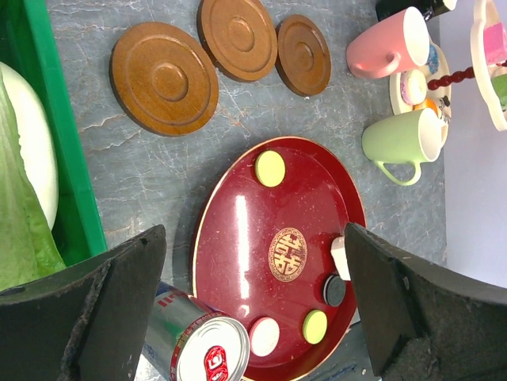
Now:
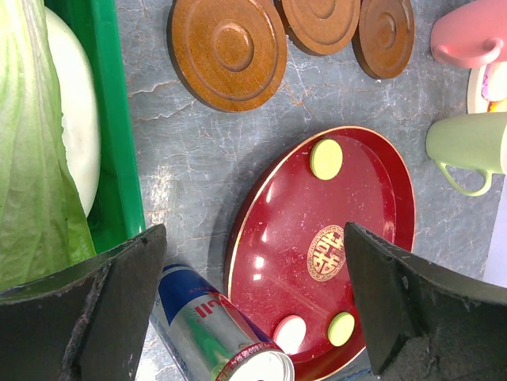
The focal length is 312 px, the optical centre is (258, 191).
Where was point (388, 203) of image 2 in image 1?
[338, 203]
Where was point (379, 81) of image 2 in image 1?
[307, 98]
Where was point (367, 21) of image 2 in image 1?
[286, 50]
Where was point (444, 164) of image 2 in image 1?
[381, 162]
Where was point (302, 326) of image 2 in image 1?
[275, 327]
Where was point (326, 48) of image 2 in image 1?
[253, 75]
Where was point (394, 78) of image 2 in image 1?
[320, 94]
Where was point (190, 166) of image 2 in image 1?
[144, 186]
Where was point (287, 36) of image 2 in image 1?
[216, 68]
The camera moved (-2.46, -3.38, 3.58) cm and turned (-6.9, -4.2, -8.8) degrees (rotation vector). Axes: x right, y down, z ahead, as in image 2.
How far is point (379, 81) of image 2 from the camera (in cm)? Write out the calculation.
In image 1: (307, 98)
Lens distortion: small
Without the rotation = (307, 98) rotated by (6.9, 4.2, 8.8) degrees = (351, 65)
Shift in x = 351 − 379 = -28 px
Pixels from centre = 351 − 258 = 93 px
Depth = (focal length × move right − pixels from centre × move ahead) ÷ shift = (312 × (-2.46) − 93 × 3.58) ÷ (-28) = (-767.52 − 332.94) ÷ (-28) = -1100.46 ÷ (-28) = 39.3 cm
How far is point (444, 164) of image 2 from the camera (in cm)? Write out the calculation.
In image 1: (381, 162)
Lens distortion: small
Without the rotation = (381, 162) rotated by (6.9, 4.2, 8.8) degrees = (416, 144)
Shift in x = 416 − 444 = -28 px
Pixels from centre = 416 − 258 = 158 px
Depth = (focal length × move right − pixels from centre × move ahead) ÷ shift = (312 × (-2.46) − 158 × 3.58) ÷ (-28) = (-767.52 − 565.64) ÷ (-28) = -1333.16 ÷ (-28) = 47.6 cm
